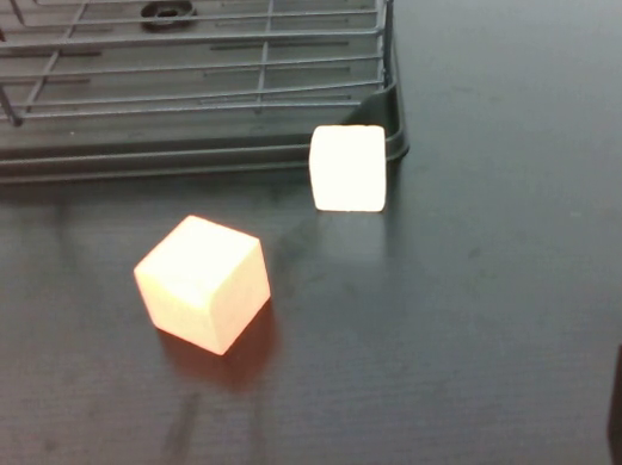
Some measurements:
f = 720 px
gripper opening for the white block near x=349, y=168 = 0.04 meters
